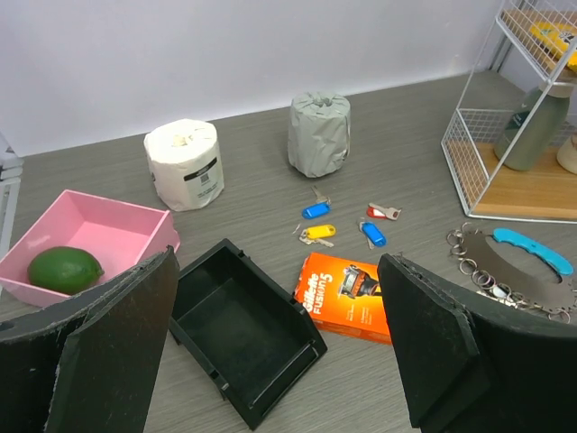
| point column 392, row 225 z-depth | 57cm |
| estimated 3D distance, point column 246, row 336 to point column 501, row 72 | 93cm |
| point column 352, row 281 ↔ point column 105, row 196 distance | 43cm |
| point column 501, row 72 camera range | 91cm |
| Distance (point column 365, row 252, point column 392, row 225) | 7cm |
| point column 105, row 196 z-depth | 60cm |
